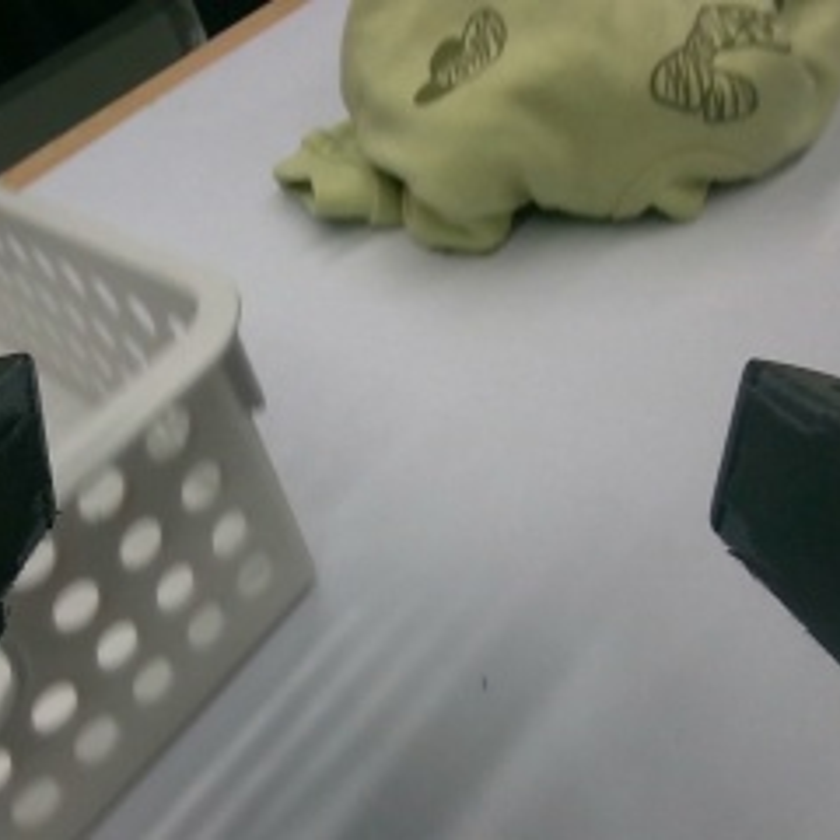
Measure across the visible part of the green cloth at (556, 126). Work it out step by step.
Actual size ≈ 17.8 cm
Edges: (330, 126), (820, 126)
Apparent size = 820 - 330 = 490 px
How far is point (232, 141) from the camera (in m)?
0.371
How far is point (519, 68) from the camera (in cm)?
21.2
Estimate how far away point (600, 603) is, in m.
0.158
